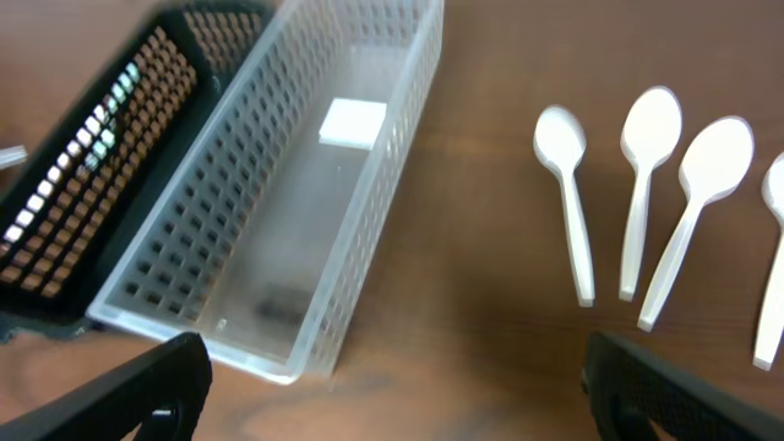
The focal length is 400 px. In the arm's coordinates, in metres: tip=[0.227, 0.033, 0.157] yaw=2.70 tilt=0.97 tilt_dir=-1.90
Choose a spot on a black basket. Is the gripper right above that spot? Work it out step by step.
Black basket: pixel (80, 197)
Spot straight below the gripper: (434, 418)
Error right in the image: about -0.268 m
Error up in the image: about 0.153 m
Image right, in the arm's axes = (cos(yaw), sin(yaw)) = (cos(2.70), sin(2.70)) = (-0.904, 0.427)
Image up, in the arm's axes = (-sin(yaw), cos(yaw)) = (-0.427, -0.904)
Move = error right * image right + error up * image up = -0.268 * (-0.904, 0.427) + 0.153 * (-0.427, -0.904) = (0.177, -0.253) m
Target = tip + move = (0.227, 0.033) + (0.177, -0.253) = (0.404, -0.220) m
Length of the move = sqrt(0.177^2 + (-0.253)^2) = 0.309 m
Lined up (within 0.02 m)? 0.309 >= 0.02, so no
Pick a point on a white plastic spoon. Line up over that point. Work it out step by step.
White plastic spoon: pixel (652, 128)
Spot straight below the gripper: (434, 418)
Error right in the image: about 0.182 m
Error up in the image: about 0.204 m
Image right, in the arm's axes = (cos(yaw), sin(yaw)) = (cos(2.70), sin(2.70)) = (-0.904, 0.427)
Image up, in the arm's axes = (-sin(yaw), cos(yaw)) = (-0.427, -0.904)
Move = error right * image right + error up * image up = 0.182 * (-0.904, 0.427) + 0.204 * (-0.427, -0.904) = (-0.252, -0.107) m
Target = tip + move = (0.227, 0.033) + (-0.252, -0.107) = (-0.025, -0.074) m
Length of the move = sqrt((-0.252)^2 + (-0.107)^2) = 0.274 m
Lined up before moving (within 0.02 m)? 0.274 >= 0.02, so no
